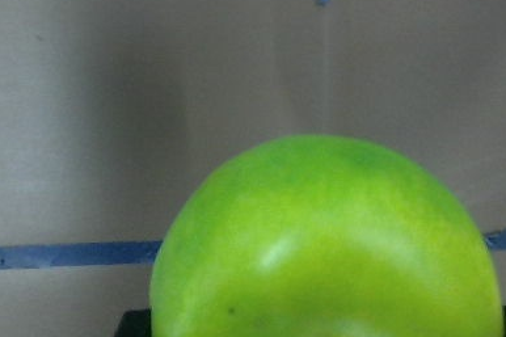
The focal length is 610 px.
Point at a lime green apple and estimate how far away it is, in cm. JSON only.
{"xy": [324, 282], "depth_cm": 13.0}
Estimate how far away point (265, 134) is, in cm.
24.0
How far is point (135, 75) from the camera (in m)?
0.23
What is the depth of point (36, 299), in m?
0.25
